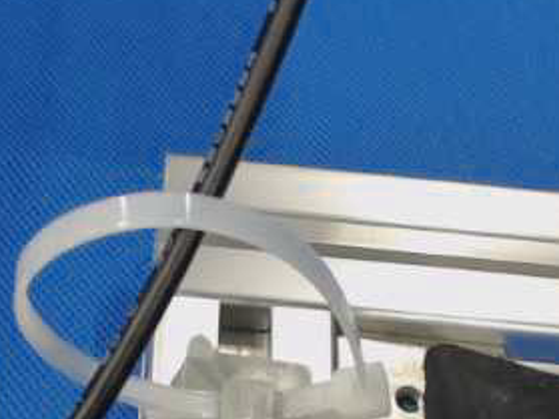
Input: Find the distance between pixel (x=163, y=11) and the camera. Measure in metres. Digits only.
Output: 0.283
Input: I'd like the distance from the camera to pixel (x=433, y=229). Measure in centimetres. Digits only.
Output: 22.0
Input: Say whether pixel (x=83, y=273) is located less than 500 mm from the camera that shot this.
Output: yes
